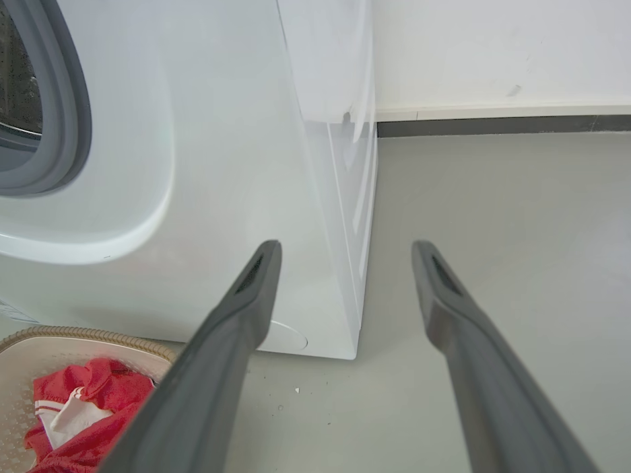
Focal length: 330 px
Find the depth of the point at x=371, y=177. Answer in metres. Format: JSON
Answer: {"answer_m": 0.639}
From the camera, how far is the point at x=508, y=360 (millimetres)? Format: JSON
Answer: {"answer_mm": 67}
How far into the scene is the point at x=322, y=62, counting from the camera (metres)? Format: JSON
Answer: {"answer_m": 0.223}
